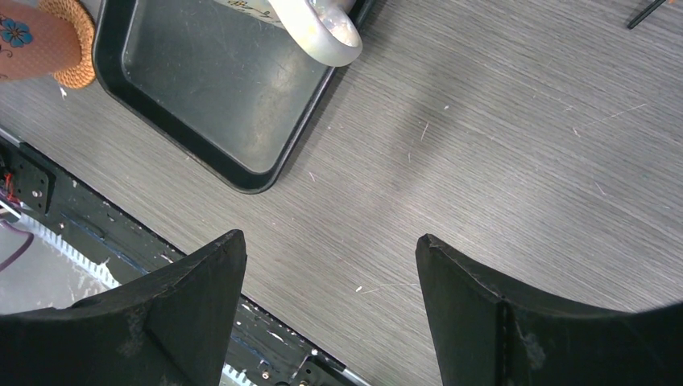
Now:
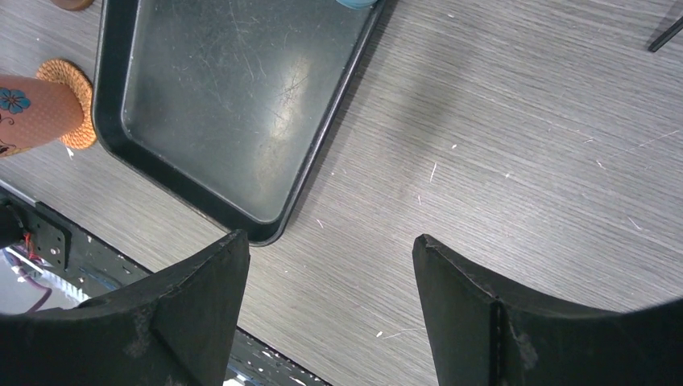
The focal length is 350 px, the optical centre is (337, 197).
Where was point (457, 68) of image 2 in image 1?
[456, 32]
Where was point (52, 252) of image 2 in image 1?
[34, 194]
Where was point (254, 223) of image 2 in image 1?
[247, 172]
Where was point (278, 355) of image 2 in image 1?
[257, 308]
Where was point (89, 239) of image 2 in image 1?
[74, 183]
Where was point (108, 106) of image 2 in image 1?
[109, 45]
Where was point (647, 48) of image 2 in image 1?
[626, 26]
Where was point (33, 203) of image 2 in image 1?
[17, 143]
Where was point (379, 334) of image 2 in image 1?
[359, 288]
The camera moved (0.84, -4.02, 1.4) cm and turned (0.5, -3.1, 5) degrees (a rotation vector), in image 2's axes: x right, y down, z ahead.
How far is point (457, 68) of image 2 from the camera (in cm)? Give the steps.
Same point in image 1: (456, 32)
Lens distortion: small
With the camera's turn undone = (456, 32) rotated by (-0.5, 3.1, -5) degrees = (462, 22)
Shift in y = 22 − 68 = -46 px
Pixels from centre = 22 − 197 = -175 px
Depth = (focal length × move down − pixels from centre × move ahead) / shift = (350 × (-4.02) − (-175) × 1.4) / (-46) = (-1407 − (-245)) / (-46) = -1162 / (-46) = 25.3 cm
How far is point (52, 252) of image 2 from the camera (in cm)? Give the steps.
Same point in image 1: (34, 194)
Lens distortion: small
With the camera's turn undone = (34, 194) rotated by (-0.5, 3.1, -5) degrees = (67, 222)
Shift in y = 222 − 252 = -30 px
Pixels from centre = 222 − 197 = 25 px
Depth = (focal length × move down − pixels from centre × move ahead) / shift = (350 × (-4.02) − 25 × 1.4) / (-30) = (-1407 − 35) / (-30) = -1442 / (-30) = 48.1 cm
